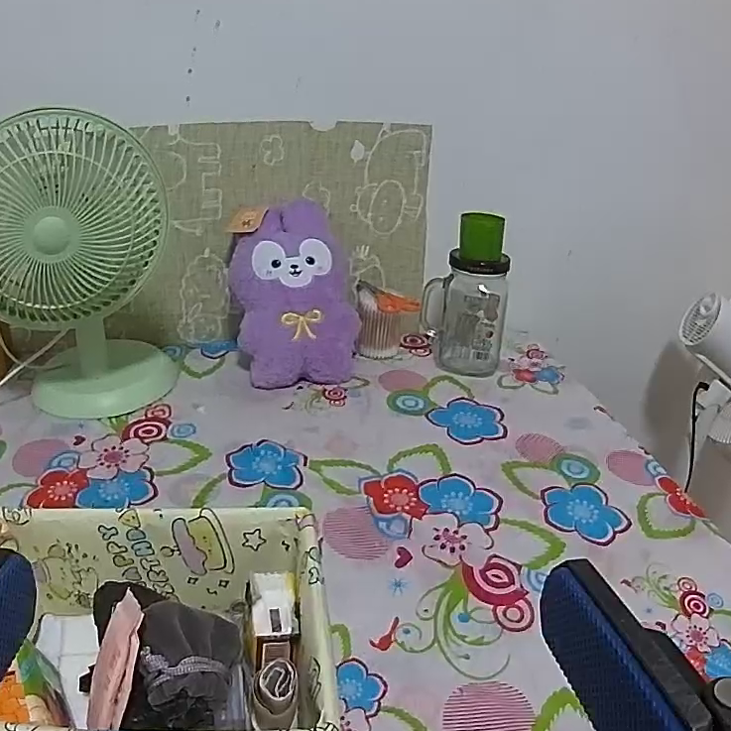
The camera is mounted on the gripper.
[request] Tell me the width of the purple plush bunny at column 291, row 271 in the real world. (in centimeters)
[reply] Probably around 12.5 cm.
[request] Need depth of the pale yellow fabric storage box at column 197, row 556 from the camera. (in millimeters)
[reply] The camera is 352 mm from the pale yellow fabric storage box at column 197, row 556.
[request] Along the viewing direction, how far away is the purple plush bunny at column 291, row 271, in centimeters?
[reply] Depth: 68.4 cm.
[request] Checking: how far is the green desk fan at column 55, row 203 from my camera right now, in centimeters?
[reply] It's about 49.8 cm away.
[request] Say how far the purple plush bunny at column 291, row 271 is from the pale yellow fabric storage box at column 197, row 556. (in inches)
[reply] 16.0 in
